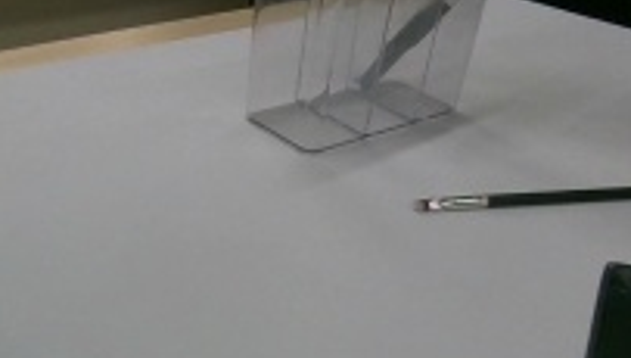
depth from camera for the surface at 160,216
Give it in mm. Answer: roughly 298 mm
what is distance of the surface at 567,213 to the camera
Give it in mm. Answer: roughly 348 mm
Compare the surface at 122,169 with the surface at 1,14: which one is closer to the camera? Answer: the surface at 122,169
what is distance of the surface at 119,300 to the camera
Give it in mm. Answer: roughly 243 mm
